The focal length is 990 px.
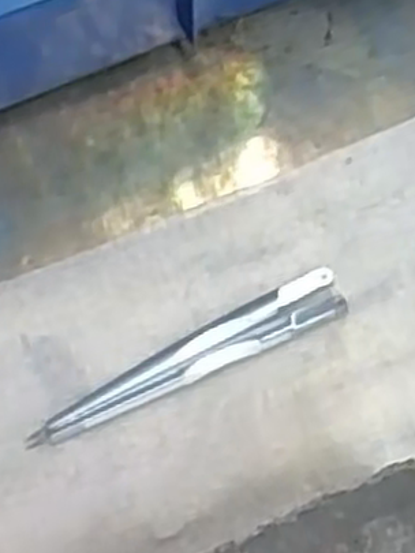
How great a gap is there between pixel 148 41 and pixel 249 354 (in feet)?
0.42

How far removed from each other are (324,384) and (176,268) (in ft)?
0.21

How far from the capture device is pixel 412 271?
0.34 m

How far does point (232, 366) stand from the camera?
323mm

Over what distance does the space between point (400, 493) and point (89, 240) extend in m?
0.14

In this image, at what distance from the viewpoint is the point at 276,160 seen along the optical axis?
0.35 m

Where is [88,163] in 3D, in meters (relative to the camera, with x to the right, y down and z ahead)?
(-0.044, -0.041, 0.359)

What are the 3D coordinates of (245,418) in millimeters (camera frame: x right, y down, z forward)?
(12, 44, 317)

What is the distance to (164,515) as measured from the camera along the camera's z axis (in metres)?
0.31

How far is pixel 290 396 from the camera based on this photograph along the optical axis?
32.0cm

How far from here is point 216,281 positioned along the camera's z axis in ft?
1.10

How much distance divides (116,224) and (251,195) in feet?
0.16

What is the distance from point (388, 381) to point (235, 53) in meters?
0.14

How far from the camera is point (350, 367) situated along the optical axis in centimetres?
32.2

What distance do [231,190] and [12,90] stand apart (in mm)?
88

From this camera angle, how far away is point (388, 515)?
0.25 m

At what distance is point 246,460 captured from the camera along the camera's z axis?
0.31 m

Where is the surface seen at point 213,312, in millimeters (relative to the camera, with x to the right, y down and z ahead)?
(2, 11, 331)
